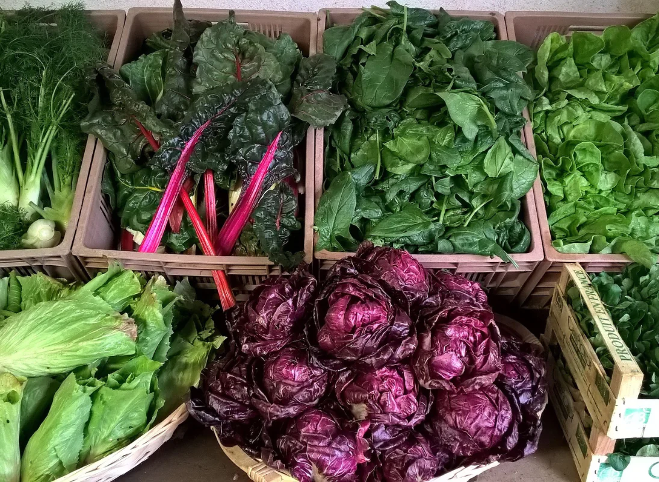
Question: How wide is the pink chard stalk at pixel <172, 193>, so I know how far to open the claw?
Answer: approx. 2.4 cm

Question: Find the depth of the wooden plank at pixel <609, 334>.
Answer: approx. 91.1 cm

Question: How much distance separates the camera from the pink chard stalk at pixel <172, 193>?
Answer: approx. 109.1 cm

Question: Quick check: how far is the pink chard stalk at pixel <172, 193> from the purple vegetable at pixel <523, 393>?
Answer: approx. 64.9 cm

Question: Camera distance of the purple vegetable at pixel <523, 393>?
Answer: approx. 87.4 cm

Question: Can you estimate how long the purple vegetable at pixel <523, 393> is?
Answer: approx. 15.8 cm

